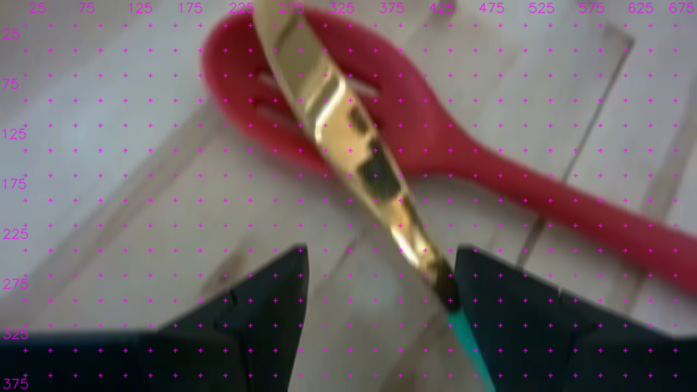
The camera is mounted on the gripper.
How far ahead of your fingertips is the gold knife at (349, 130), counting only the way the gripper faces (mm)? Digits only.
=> 14
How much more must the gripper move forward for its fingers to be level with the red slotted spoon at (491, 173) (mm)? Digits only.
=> 21
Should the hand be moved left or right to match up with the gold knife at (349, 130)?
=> left
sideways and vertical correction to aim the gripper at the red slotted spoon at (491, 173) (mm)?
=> right: 38, then up: 22
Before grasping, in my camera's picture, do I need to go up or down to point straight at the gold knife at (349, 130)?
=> up
